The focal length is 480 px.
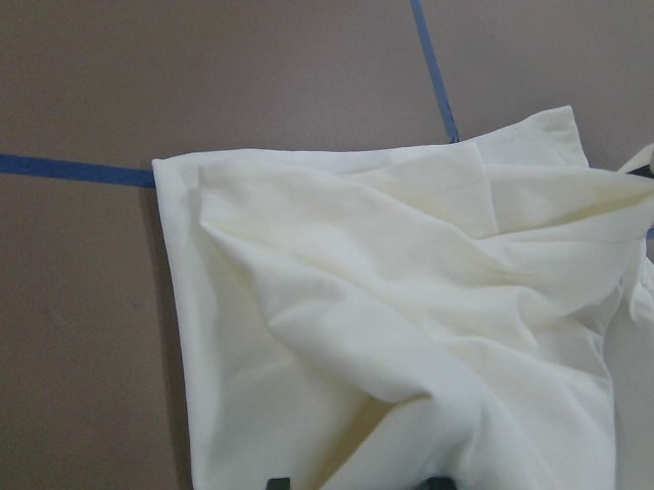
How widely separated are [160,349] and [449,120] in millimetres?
252

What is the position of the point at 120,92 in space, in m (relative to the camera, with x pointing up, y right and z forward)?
(0.083, -0.110, 0.252)

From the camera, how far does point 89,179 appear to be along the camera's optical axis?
223mm

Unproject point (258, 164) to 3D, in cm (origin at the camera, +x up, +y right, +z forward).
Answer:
(4.3, -3.6, 24.8)

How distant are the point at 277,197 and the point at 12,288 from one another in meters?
0.122

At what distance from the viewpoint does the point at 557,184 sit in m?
0.310

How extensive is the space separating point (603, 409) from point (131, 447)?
0.799 ft

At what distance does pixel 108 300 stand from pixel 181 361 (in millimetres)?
40

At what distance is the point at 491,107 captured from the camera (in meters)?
0.370

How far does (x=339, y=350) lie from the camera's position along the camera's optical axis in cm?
19.7

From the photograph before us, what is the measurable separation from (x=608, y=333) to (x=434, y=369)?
0.167 m

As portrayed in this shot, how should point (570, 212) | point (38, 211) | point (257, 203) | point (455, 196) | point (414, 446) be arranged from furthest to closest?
point (570, 212) > point (455, 196) > point (257, 203) > point (38, 211) > point (414, 446)

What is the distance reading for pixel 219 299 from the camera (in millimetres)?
215

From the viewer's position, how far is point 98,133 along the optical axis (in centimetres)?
23.6

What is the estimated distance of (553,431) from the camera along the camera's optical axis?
24.6cm

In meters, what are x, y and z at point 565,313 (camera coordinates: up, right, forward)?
(-0.039, 0.142, 0.283)

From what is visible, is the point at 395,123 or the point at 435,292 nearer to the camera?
the point at 435,292

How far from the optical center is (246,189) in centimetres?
24.1

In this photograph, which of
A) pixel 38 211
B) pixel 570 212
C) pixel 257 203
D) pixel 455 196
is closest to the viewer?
pixel 38 211

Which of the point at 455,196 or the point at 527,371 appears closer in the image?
the point at 527,371

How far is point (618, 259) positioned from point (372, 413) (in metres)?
0.197

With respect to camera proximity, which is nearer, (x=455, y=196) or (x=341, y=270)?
(x=341, y=270)

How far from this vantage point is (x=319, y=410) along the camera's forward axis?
8.17 inches
